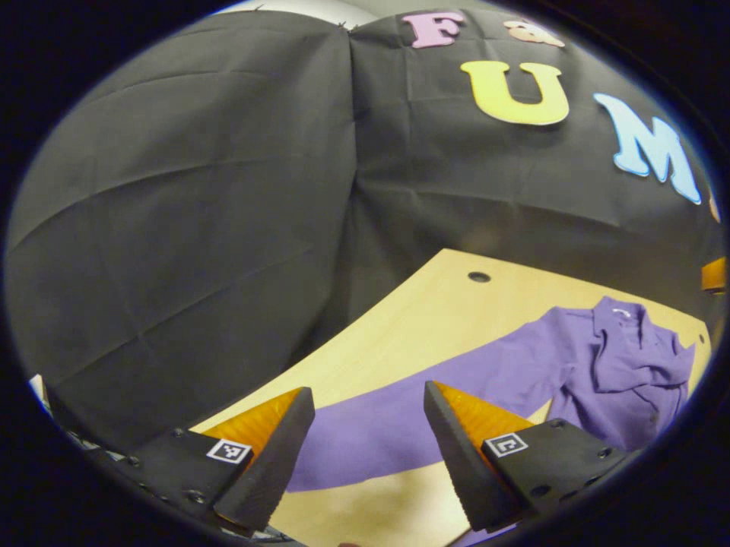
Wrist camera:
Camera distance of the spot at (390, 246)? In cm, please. 104.1 centimeters
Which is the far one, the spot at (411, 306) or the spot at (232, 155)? the spot at (232, 155)
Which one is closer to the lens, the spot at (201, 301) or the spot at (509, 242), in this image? the spot at (201, 301)
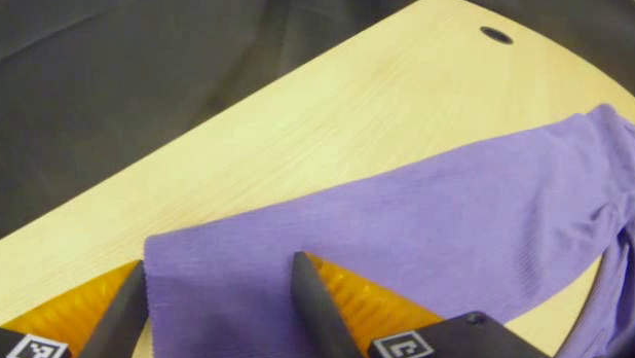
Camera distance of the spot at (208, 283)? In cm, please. 15.2 centimeters
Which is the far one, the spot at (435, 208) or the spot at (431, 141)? the spot at (431, 141)
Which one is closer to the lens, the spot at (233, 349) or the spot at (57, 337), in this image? the spot at (57, 337)
